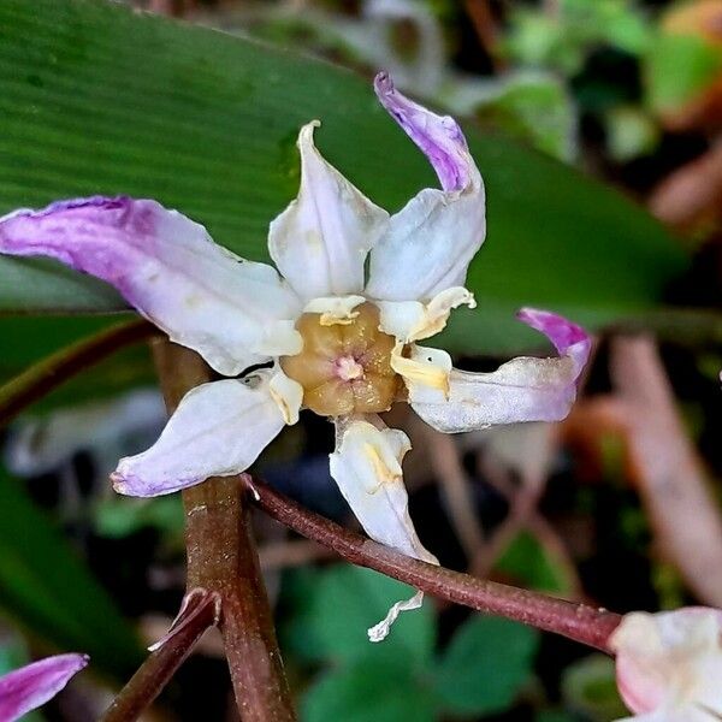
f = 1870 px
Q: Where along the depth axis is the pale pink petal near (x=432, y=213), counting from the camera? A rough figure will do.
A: Its depth is about 8 centimetres.
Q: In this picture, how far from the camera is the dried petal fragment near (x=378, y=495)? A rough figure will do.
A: Looks like 8 centimetres.
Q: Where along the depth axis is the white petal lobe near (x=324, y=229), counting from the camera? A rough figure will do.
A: Its depth is about 8 centimetres.
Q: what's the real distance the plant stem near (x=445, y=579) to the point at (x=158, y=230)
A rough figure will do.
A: ~2 centimetres
